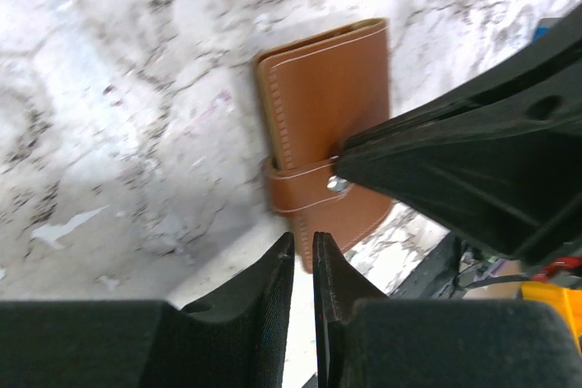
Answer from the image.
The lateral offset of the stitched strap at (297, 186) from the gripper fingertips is 3 millimeters left.
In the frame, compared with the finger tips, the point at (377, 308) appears lower.
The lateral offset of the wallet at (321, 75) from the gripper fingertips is 8 millimeters right.
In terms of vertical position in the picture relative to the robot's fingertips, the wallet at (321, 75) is further up.
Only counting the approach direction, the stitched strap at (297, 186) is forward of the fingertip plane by 20 millimeters.
